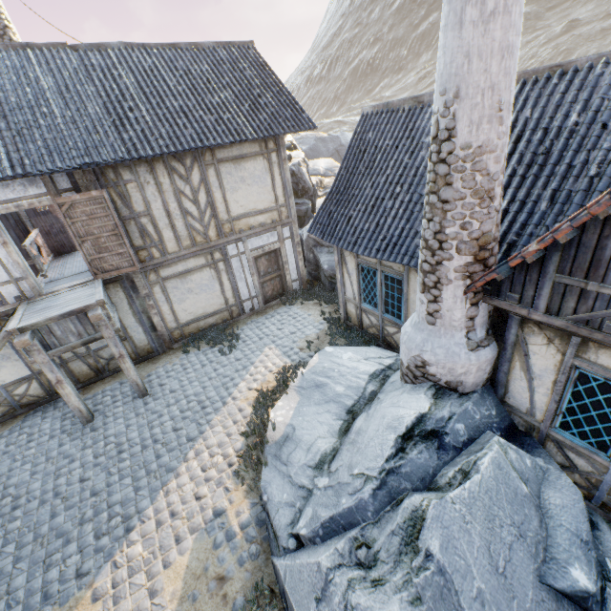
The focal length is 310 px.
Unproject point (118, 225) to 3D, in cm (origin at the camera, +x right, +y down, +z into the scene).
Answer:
(-497, -212, 813)

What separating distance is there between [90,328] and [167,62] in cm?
850

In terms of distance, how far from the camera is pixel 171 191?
890 cm

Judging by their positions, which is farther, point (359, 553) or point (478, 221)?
point (478, 221)

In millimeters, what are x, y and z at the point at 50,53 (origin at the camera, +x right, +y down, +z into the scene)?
(-7112, -7006, 8508)

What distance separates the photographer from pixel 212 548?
5098 mm

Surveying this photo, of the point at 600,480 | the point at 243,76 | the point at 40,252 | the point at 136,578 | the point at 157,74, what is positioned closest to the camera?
the point at 600,480

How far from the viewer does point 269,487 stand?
5449 mm

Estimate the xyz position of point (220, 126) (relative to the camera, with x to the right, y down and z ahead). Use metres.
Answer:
(-2.49, -5.21, 8.89)

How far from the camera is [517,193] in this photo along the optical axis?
5180 mm

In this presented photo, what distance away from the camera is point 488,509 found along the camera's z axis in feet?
12.5

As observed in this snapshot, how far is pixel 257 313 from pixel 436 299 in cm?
794

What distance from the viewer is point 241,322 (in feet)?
37.5

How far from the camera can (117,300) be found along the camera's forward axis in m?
9.09

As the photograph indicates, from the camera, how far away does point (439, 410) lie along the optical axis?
501cm

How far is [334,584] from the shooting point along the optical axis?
11.2 feet

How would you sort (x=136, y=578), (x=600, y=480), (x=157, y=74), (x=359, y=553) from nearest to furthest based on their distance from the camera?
(x=359, y=553) → (x=600, y=480) → (x=136, y=578) → (x=157, y=74)

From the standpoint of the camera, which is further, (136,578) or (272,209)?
(272,209)

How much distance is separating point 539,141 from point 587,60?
1307mm

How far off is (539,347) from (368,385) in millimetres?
3532

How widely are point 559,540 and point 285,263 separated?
393 inches

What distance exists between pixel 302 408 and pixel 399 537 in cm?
354

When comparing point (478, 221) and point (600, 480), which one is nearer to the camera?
point (478, 221)
